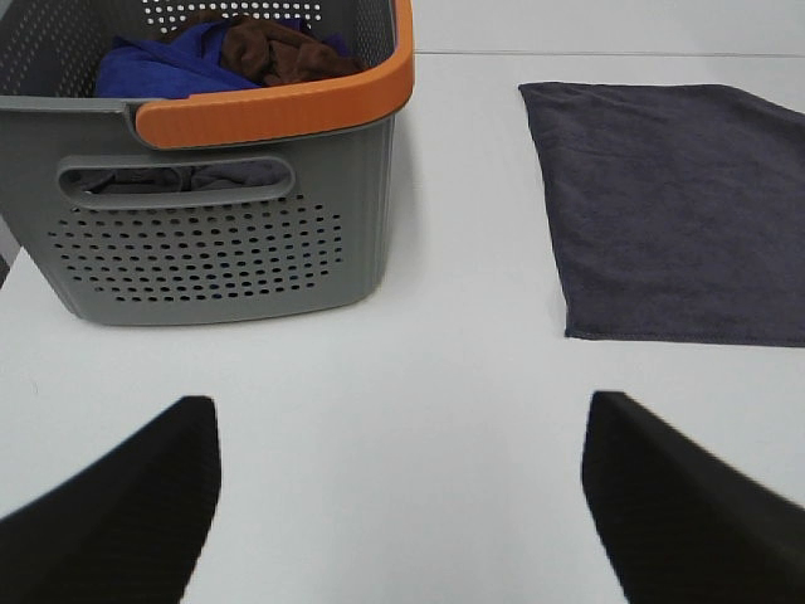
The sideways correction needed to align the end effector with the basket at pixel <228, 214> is 3.7 inches to the left.
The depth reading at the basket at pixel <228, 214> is 14.0 inches.
